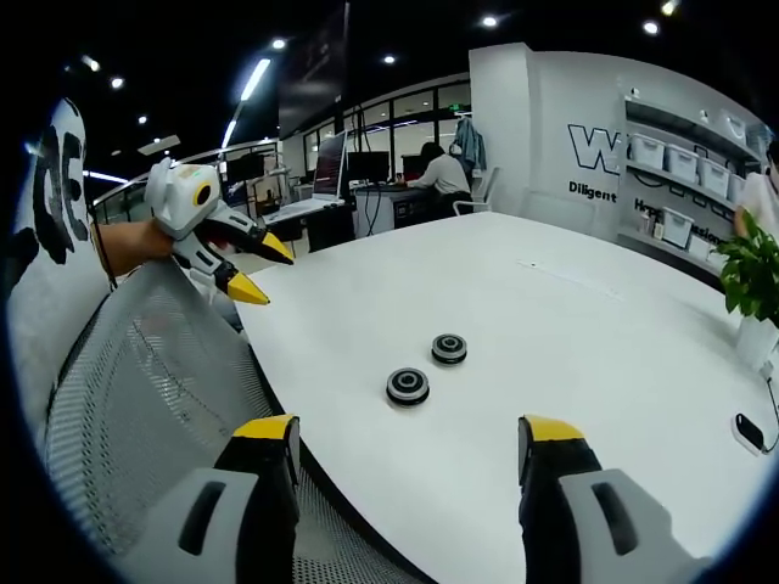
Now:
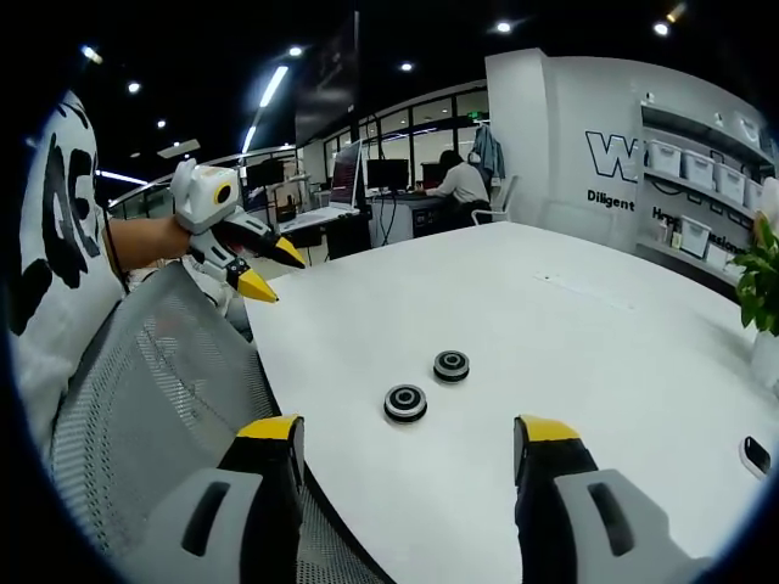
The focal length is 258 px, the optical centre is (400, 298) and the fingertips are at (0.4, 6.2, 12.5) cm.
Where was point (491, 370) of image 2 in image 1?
[486, 353]
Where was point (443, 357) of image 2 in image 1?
[441, 340]
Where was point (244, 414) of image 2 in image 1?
[238, 407]
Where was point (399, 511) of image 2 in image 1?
[411, 495]
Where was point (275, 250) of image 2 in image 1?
[262, 247]
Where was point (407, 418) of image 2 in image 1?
[410, 401]
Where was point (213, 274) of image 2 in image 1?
[201, 279]
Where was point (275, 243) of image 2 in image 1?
[261, 241]
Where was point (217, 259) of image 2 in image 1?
[203, 265]
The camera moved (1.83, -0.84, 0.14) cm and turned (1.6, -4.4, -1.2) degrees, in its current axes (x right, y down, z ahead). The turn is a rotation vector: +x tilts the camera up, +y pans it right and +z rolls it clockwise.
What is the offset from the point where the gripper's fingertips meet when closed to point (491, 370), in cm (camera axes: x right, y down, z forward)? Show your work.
Match in image 1: (486, 353)
Lens distortion: too large to triangulate
Depth ≈ 29.8 cm
Right of the camera ≈ 11.2 cm
Down from the camera ≈ 8.9 cm
Offset = (right, down, depth) − fingertips = (11.2, 8.9, 29.8) − (0.4, 6.2, 12.5) = (10.8, 2.7, 17.3) cm
Would the fingertips close on that exact spot? no
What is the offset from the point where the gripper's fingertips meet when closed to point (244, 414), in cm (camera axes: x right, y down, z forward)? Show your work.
Match in image 1: (238, 407)
Lens distortion: too large to triangulate
Depth ≈ 22.8 cm
Right of the camera ≈ -17.5 cm
Down from the camera ≈ 12.9 cm
Offset = (right, down, depth) − fingertips = (-17.5, 12.9, 22.8) − (0.4, 6.2, 12.5) = (-17.9, 6.7, 10.3) cm
Would the fingertips close on that exact spot? no
